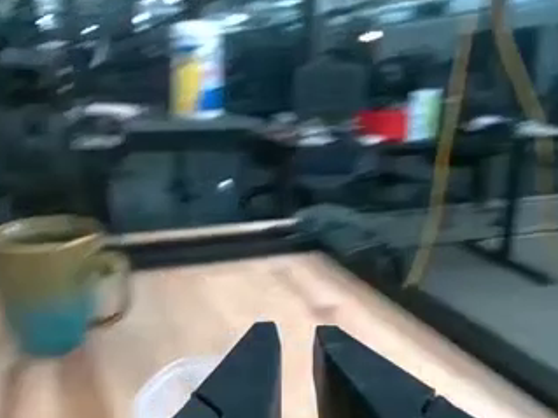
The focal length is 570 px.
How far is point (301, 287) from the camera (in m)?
0.699
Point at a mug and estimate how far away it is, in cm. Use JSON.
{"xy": [51, 263], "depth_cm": 48.8}
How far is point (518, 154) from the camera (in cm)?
311.1
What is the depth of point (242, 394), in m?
0.075
